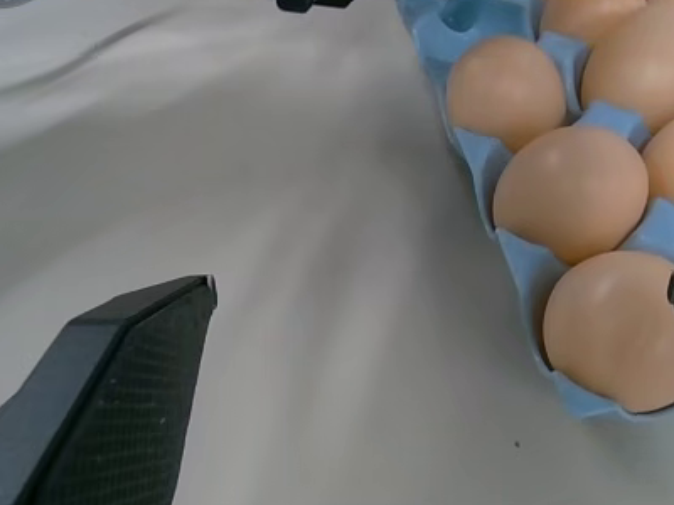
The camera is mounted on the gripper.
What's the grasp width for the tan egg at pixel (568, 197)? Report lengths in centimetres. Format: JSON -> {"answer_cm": 4.3}
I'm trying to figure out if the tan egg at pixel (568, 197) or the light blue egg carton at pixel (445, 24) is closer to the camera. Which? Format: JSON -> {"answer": "tan egg"}
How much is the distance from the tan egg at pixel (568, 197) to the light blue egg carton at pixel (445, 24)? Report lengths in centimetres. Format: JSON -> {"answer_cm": 11.7}
